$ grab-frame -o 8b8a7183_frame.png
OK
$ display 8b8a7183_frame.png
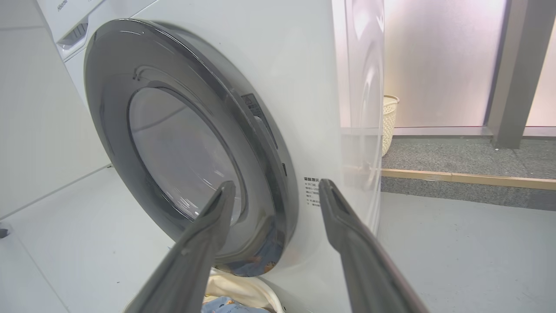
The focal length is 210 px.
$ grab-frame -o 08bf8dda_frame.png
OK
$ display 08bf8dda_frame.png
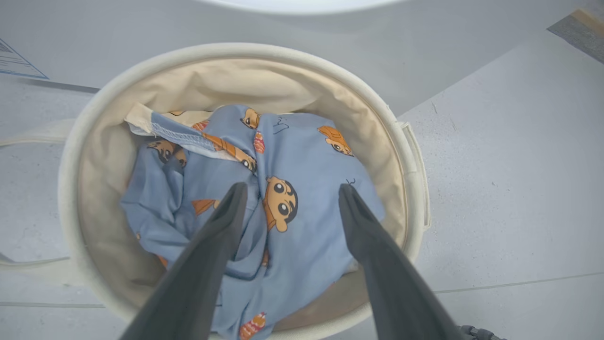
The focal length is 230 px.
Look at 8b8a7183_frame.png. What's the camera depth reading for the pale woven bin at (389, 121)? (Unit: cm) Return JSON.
{"value_cm": 86.5}
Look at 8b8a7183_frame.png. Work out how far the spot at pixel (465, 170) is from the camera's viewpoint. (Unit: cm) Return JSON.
{"value_cm": 78.8}
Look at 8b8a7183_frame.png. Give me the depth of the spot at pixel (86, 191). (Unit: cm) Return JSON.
{"value_cm": 164.7}
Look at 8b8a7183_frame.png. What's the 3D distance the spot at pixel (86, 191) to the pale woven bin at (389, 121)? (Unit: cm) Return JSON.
{"value_cm": 214.4}
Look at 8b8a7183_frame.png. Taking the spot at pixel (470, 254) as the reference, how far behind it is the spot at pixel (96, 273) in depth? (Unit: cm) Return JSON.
{"value_cm": 24.2}
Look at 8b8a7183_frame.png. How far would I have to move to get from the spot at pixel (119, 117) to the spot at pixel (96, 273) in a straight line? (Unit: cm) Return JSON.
{"value_cm": 82.9}
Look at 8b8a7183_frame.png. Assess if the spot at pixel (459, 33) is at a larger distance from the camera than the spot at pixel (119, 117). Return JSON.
{"value": true}
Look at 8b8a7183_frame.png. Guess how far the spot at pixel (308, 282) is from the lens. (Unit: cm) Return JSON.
{"value_cm": 39.7}
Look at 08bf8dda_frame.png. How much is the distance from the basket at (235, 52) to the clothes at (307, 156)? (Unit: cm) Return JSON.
{"value_cm": 11.9}
